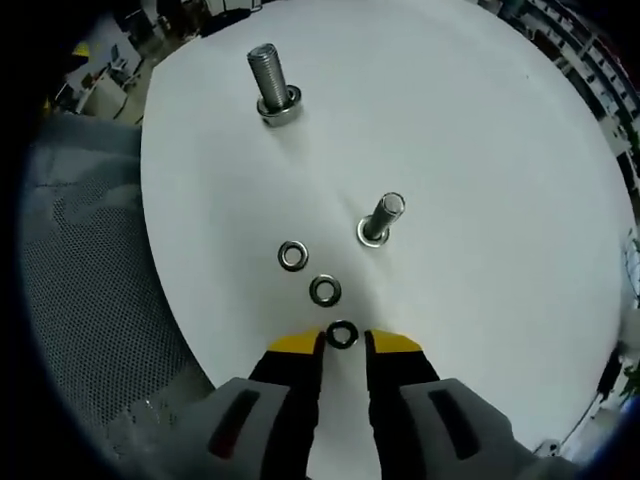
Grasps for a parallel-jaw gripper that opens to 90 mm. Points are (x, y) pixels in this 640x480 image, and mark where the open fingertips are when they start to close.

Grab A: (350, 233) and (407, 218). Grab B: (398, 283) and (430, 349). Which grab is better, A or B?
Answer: A

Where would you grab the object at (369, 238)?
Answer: [[373, 275], [382, 175]]

